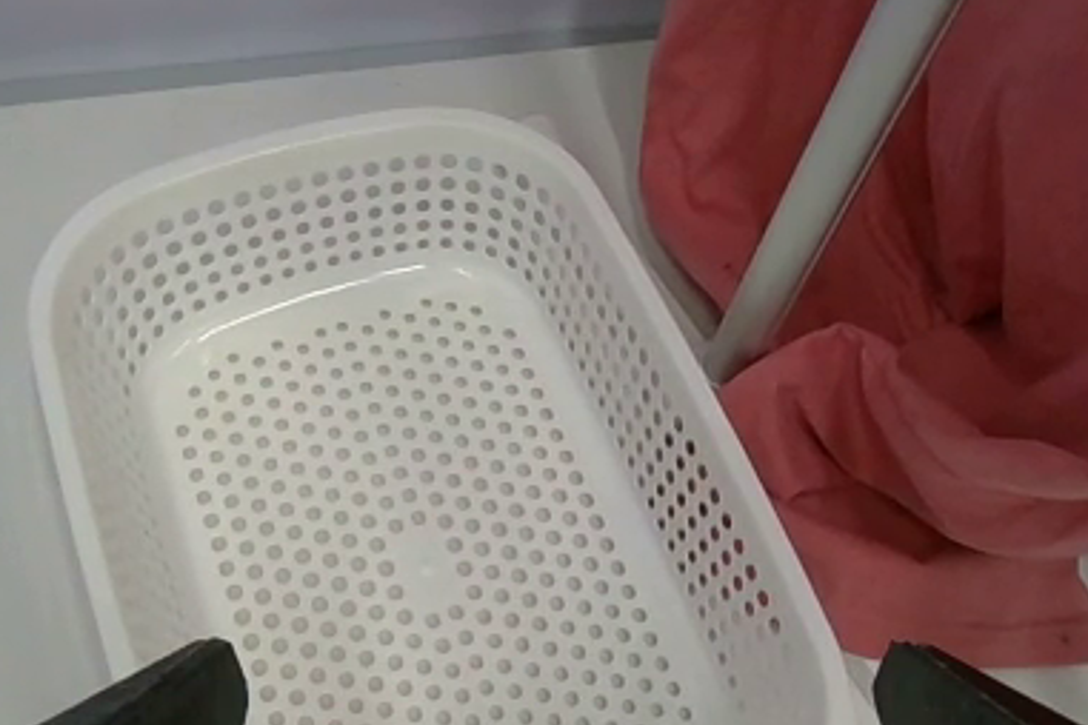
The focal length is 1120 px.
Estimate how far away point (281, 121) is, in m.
0.582
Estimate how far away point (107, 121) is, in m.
0.571
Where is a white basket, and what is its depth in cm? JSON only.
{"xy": [386, 426], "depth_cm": 51.8}
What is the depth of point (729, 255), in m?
0.574
